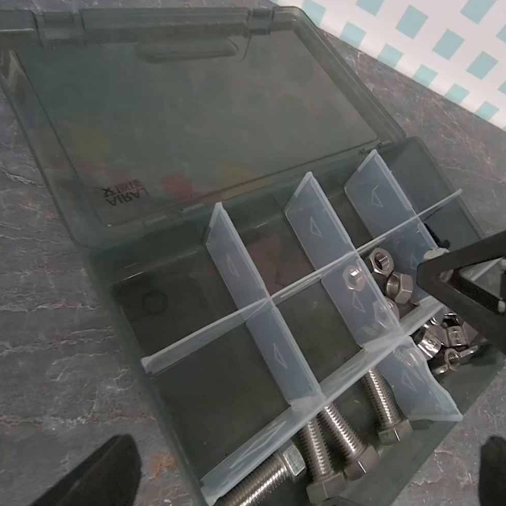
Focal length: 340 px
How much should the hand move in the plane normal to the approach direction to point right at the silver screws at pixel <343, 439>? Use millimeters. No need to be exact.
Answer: 28 millimeters to the right; 113 millimeters down
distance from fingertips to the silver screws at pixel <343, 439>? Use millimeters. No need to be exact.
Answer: approximately 149 millimeters
